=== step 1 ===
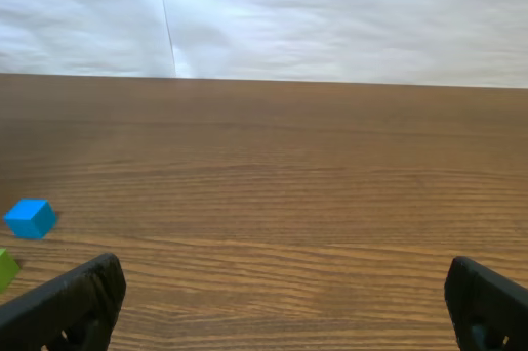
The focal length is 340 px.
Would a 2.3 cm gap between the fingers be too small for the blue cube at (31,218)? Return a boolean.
True
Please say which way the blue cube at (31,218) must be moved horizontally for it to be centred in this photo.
Right.
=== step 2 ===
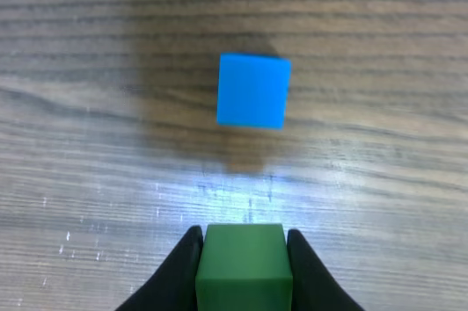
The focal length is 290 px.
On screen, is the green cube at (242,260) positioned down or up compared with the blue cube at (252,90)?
Down.
